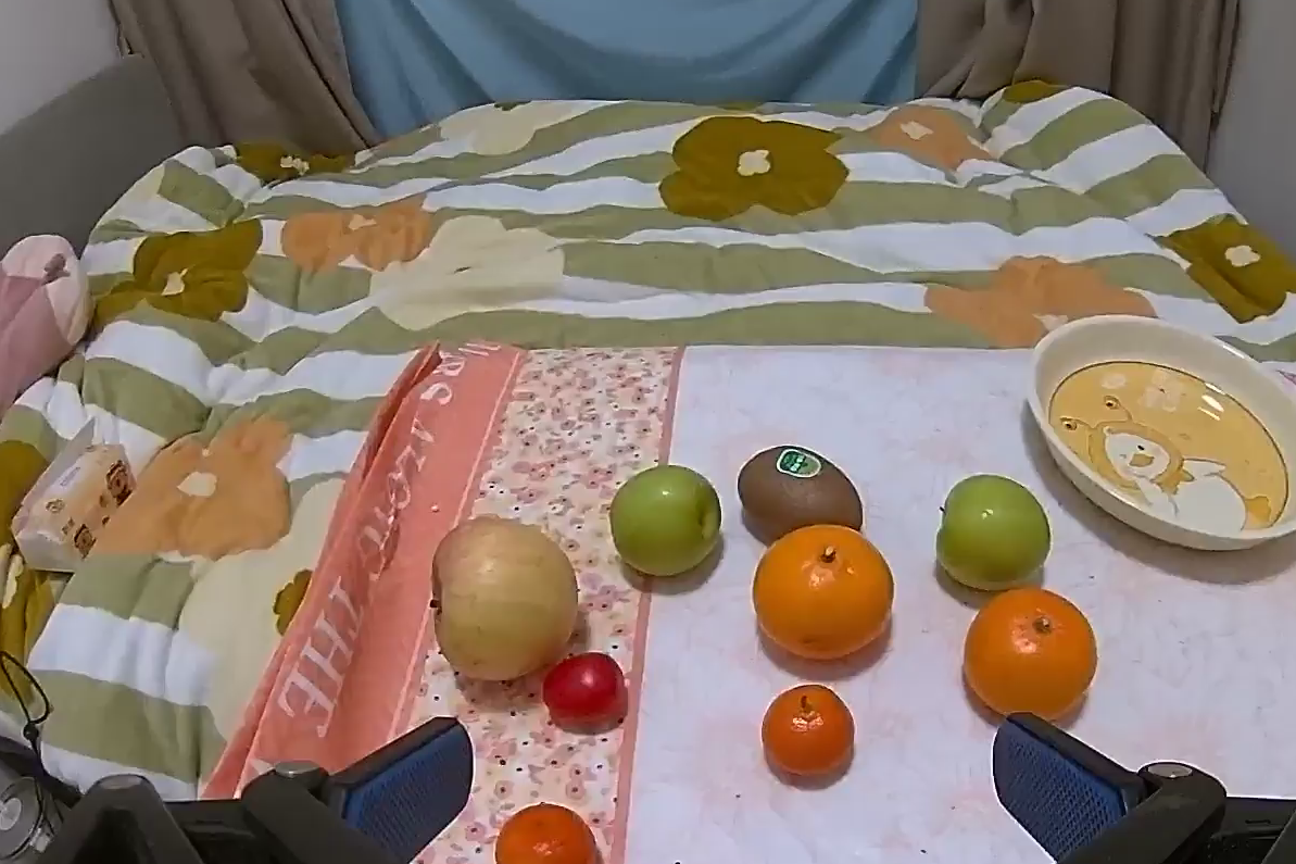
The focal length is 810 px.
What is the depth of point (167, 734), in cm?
57.8
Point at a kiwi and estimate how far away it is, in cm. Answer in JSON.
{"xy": [800, 492], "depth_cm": 39.0}
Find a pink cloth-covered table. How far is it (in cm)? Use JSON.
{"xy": [1180, 655], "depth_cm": 35.3}
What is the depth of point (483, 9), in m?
1.311
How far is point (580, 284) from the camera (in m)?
0.910
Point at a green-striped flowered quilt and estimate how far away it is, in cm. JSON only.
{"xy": [637, 240], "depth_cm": 98.3}
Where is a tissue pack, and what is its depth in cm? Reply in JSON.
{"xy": [74, 492], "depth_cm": 63.0}
